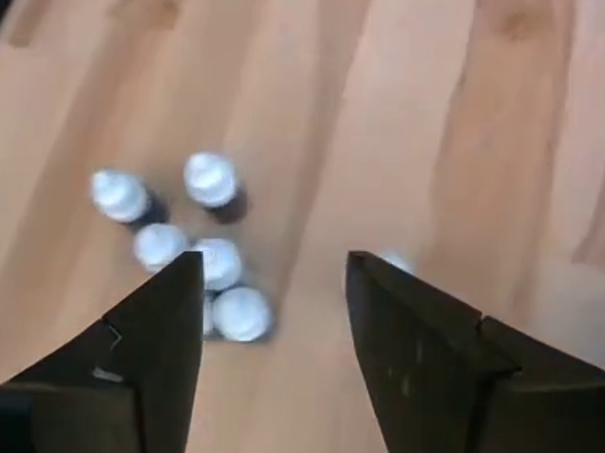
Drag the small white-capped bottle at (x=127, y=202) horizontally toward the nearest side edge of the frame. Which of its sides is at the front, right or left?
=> left
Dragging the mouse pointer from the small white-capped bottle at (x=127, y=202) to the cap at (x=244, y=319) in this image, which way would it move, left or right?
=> right
